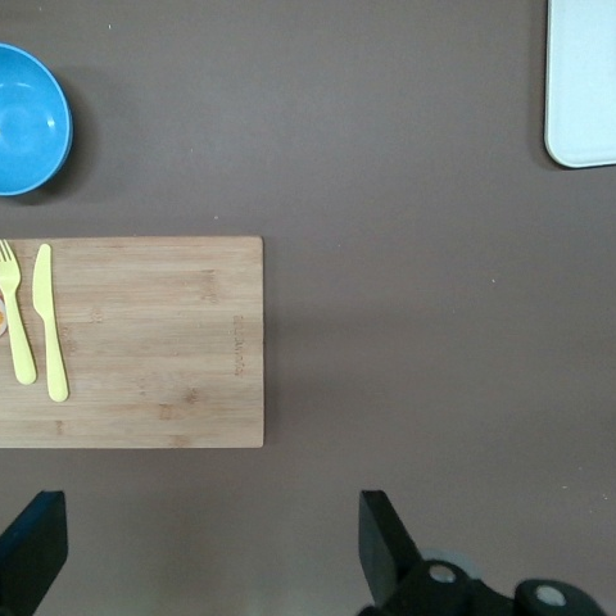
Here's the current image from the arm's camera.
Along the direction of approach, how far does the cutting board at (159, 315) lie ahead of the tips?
Approx. 374 mm
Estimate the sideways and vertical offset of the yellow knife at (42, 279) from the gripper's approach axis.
Left: 204 mm / up: 67 mm
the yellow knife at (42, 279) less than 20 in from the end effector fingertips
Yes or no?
Yes
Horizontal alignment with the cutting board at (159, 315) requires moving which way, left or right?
Left
